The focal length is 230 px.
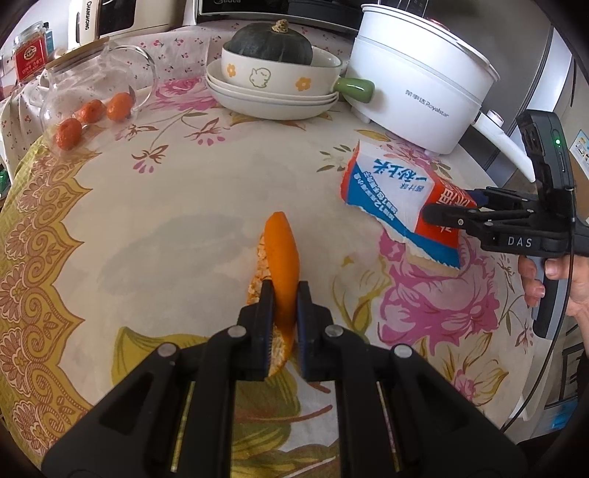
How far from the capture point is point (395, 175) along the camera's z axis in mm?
161

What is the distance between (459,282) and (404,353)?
146 millimetres

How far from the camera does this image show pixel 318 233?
0.524 ft

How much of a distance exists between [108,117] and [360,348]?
13.58 inches

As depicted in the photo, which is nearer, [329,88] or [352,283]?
[352,283]

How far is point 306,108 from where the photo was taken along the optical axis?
0.221 metres

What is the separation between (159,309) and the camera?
0.111 meters

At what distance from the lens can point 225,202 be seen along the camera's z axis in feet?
0.535

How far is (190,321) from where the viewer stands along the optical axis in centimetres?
11.1

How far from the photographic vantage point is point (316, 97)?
0.212 meters

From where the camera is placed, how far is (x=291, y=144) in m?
0.218

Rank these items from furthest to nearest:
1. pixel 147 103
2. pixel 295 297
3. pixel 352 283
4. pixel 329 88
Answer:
pixel 147 103
pixel 329 88
pixel 352 283
pixel 295 297

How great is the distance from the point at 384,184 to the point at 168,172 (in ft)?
0.591

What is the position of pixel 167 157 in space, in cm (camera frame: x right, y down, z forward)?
(-10.9, -6.9, 18.3)

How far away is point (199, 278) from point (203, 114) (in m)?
0.204

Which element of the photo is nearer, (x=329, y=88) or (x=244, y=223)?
(x=244, y=223)

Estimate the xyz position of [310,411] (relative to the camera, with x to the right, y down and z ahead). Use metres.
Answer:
(0.014, 0.096, 0.091)

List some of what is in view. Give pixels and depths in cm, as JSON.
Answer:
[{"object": "orange peel", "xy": [281, 253], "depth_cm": 11.5}, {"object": "dark green squash", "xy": [274, 48], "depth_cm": 17.6}, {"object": "carton", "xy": [394, 198], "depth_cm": 16.5}]
